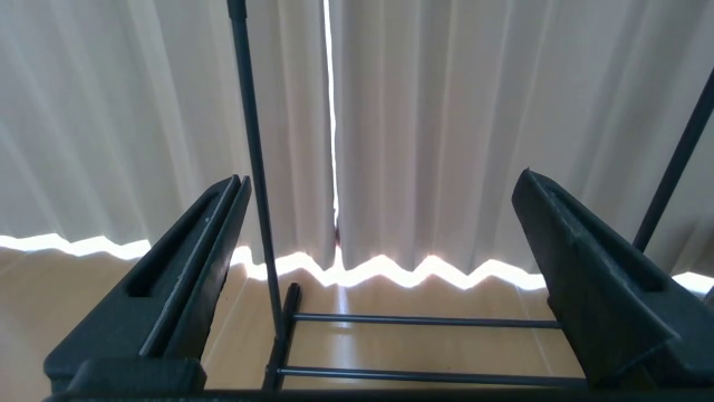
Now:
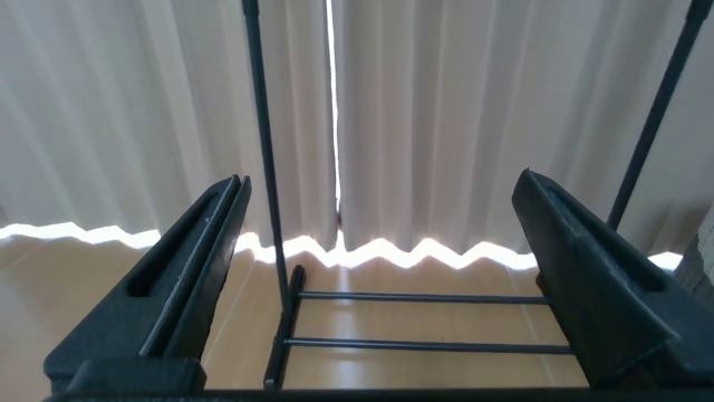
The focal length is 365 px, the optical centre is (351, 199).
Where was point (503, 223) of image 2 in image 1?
[512, 239]
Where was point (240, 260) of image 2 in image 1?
[233, 276]
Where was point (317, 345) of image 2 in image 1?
[312, 375]
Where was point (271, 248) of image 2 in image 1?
[263, 265]
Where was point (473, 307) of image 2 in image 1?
[481, 332]
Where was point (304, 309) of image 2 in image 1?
[298, 333]
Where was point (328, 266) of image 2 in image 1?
[325, 285]
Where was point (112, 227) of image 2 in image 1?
[98, 237]
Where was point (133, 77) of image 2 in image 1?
[116, 81]
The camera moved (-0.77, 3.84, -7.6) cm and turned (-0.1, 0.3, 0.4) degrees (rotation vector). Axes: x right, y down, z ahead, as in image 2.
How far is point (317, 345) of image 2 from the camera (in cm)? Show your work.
Match in image 1: (312, 375)
Lens distortion: small
With the camera's turn undone = (312, 375) rotated by (0.1, -0.3, -0.4) degrees = (311, 375)
Disparity in y = 375 - 345 = 30 px
Pixels from centre = 375 - 199 = 176 px
Depth = (focal length * move down - pixels from centre * move ahead) / disparity = (365 * 3.84 - 176 * (-7.6)) / 30 = (1401.6 - (-1337.6)) / 30 = 2739.2 / 30 = 91.3 cm
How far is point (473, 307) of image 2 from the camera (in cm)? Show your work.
Match in image 1: (481, 332)
Lens distortion: small
With the camera's turn undone = (481, 332) rotated by (0.1, -0.3, -0.4) degrees = (480, 330)
Disparity in y = 330 - 307 = 23 px
Pixels from centre = 330 - 199 = 131 px
Depth = (focal length * move down - pixels from centre * move ahead) / disparity = (365 * 3.84 - 131 * (-7.6)) / 23 = (1401.6 - (-995.6)) / 23 = 2397.2 / 23 = 104.2 cm
